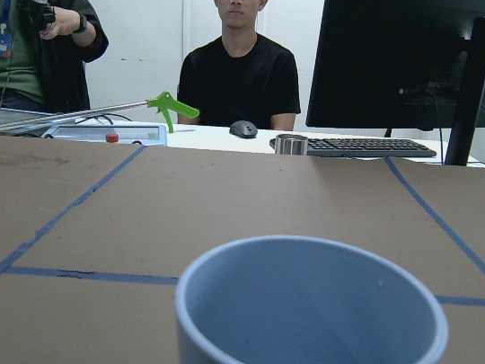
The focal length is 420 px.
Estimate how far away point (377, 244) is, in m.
0.401
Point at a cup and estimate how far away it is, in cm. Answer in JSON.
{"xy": [309, 341], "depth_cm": 16.8}
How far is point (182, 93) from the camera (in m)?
1.595
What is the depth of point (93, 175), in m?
0.539
